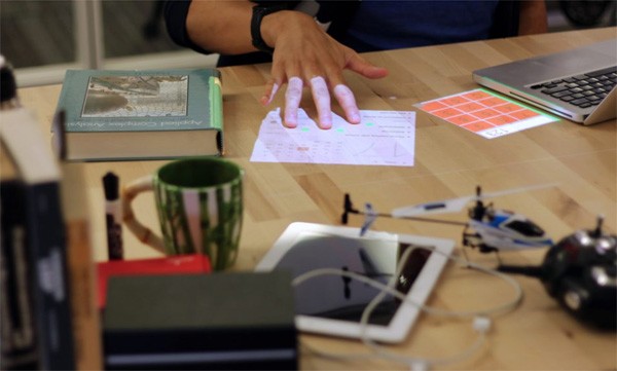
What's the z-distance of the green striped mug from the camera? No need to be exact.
1.5 m
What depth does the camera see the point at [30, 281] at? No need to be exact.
1.3 m
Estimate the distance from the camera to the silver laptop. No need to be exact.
2.1 m
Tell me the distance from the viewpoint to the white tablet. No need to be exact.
1.5 m
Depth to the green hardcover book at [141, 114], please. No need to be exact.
1.9 m
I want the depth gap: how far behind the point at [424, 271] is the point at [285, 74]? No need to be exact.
0.5 m
